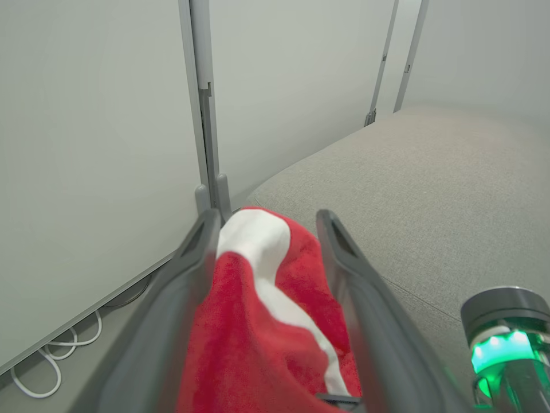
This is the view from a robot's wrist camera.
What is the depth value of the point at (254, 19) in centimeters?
68.0 centimetres
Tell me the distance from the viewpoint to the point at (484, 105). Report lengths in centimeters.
116.1 centimetres
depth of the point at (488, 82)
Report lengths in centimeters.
111.4 centimetres
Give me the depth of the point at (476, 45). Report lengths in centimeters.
108.5 centimetres
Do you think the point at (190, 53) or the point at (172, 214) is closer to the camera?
the point at (190, 53)
